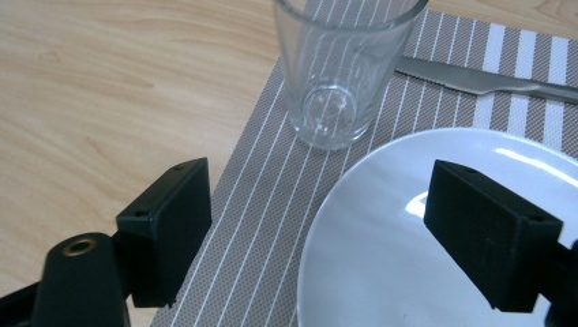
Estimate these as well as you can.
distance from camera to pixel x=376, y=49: 12.5 cm
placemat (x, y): x=261, y=205
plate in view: Yes
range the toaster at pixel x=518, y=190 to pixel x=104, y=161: Toaster not found
